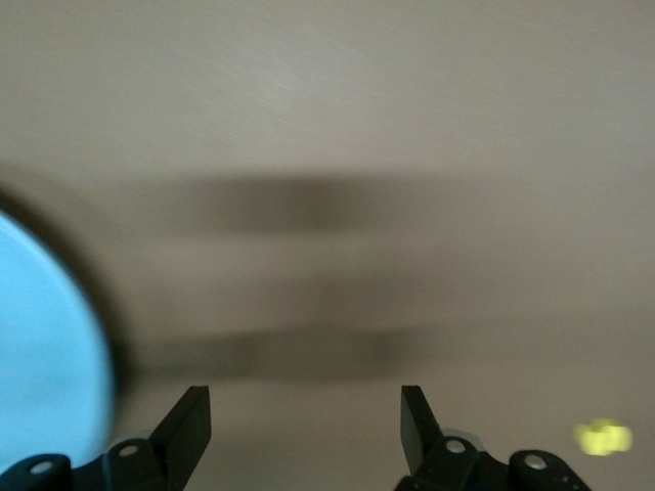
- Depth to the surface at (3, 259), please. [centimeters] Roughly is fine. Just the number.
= 18
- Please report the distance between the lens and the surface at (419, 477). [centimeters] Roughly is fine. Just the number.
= 9
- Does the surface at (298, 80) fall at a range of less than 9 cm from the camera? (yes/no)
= No
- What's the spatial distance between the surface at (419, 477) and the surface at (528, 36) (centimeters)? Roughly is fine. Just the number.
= 20
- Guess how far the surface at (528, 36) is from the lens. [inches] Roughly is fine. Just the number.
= 7
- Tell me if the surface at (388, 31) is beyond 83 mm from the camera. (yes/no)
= Yes
